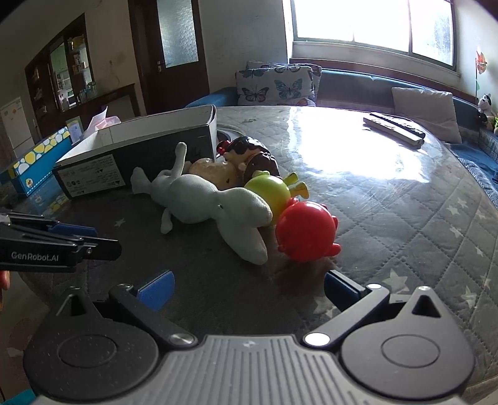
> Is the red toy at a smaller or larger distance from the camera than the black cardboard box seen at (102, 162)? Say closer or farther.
closer
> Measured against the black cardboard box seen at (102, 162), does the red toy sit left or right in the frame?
right
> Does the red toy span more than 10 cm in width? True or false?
false
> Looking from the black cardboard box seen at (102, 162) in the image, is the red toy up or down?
down
